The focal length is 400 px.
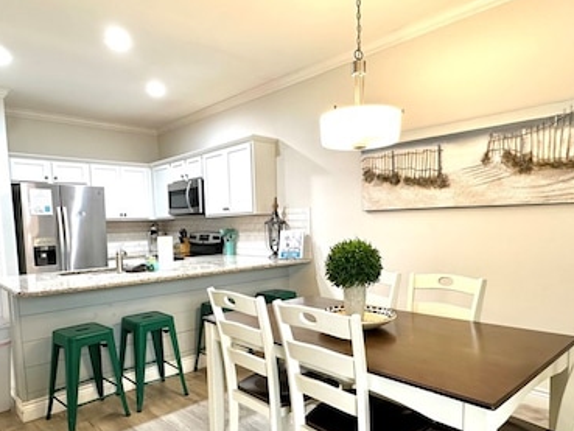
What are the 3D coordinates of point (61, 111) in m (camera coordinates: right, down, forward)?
(-2.84, -1.26, 5.06)

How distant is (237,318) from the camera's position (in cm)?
215

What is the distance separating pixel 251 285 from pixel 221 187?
1.30 metres

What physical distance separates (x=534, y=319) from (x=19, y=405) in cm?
355

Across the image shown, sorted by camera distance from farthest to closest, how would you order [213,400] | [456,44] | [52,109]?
1. [52,109]
2. [456,44]
3. [213,400]

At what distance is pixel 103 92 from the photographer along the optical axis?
444 centimetres

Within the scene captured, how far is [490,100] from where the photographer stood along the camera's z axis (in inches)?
118

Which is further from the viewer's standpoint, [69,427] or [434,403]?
[69,427]

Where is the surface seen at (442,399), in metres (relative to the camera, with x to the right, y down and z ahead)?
(0.48, 0.58, 1.24)

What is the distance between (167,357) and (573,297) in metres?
3.02

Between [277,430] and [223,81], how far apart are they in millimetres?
3562

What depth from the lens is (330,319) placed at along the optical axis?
143 cm

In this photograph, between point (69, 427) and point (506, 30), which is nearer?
point (69, 427)

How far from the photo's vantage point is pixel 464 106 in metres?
3.12

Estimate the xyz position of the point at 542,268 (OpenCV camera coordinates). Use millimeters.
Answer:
(1669, 373, 2734)

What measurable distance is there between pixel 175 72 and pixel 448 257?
9.81 feet

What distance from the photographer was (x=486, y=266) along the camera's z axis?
2961 mm

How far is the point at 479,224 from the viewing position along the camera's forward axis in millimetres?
3001

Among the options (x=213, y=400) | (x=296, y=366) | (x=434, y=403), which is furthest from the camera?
(x=213, y=400)

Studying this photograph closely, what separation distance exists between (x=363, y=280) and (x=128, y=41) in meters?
2.73

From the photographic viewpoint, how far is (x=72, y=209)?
4504 mm

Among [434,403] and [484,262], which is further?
[484,262]

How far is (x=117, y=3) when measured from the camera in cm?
276
